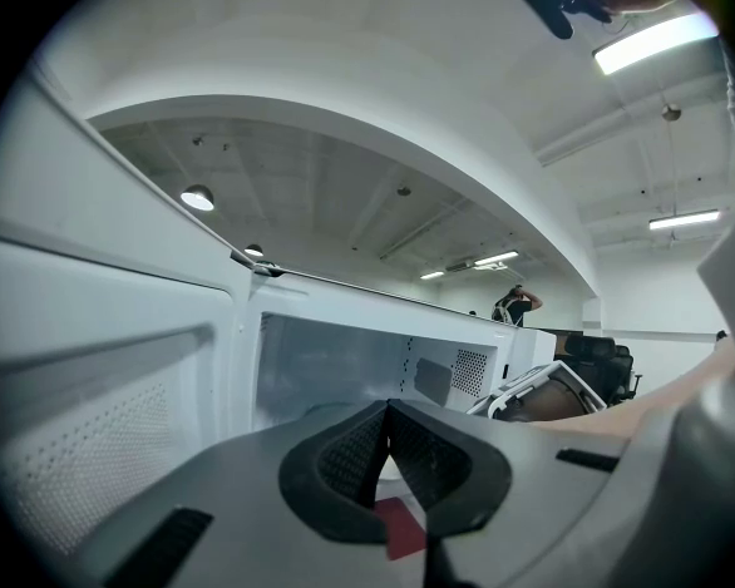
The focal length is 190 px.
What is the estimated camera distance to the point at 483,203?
139.2 cm

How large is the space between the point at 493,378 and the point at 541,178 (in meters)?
2.956

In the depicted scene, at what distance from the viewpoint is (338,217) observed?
13.418 feet

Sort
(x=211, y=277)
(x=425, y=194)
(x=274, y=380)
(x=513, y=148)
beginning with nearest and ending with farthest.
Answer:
1. (x=211, y=277)
2. (x=274, y=380)
3. (x=513, y=148)
4. (x=425, y=194)

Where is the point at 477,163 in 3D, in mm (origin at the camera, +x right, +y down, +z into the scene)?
(876, -1092, 1247)

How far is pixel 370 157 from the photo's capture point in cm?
242.5

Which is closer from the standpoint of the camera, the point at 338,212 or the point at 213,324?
the point at 213,324

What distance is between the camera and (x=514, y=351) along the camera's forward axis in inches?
8.73

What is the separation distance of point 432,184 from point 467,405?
315.5cm

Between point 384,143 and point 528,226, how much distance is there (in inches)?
60.45

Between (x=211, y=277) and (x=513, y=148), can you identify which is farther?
(x=513, y=148)

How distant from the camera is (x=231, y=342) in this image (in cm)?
9.3

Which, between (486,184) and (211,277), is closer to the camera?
(211,277)

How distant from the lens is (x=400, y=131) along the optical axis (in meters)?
1.036

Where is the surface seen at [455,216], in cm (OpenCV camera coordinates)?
(158.1, -143.7, 310.9)

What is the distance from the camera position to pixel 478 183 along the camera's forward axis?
121.1 cm

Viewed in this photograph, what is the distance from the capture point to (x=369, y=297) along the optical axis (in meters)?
0.155

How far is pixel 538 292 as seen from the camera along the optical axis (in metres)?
3.545

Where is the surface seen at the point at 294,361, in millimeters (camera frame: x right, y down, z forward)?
(-153, 138, 367)

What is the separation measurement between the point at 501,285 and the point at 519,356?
17.766ft

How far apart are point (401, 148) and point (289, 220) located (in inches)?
160.16

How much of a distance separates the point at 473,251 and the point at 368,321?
15.860 ft

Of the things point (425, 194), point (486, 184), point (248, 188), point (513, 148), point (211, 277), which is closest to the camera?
point (211, 277)
